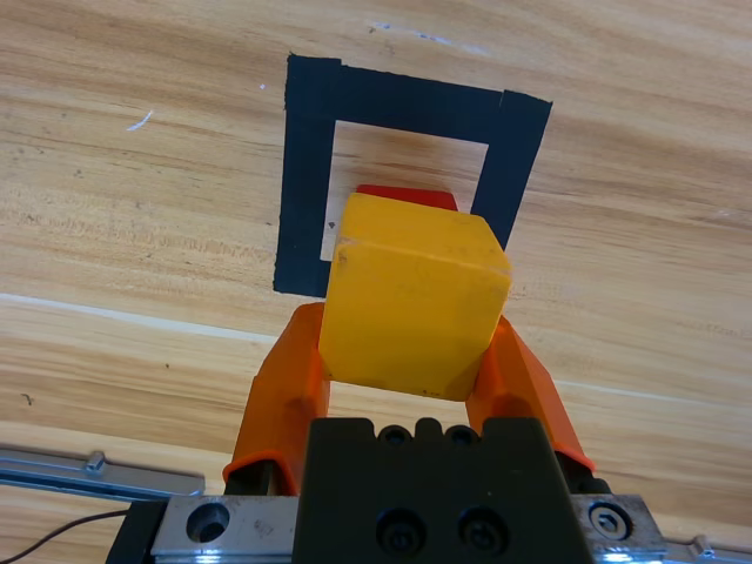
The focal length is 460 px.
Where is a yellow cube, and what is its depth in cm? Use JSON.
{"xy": [421, 276], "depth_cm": 10.9}
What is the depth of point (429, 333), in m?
0.12
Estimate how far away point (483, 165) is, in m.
0.19
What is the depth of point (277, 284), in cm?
22.0
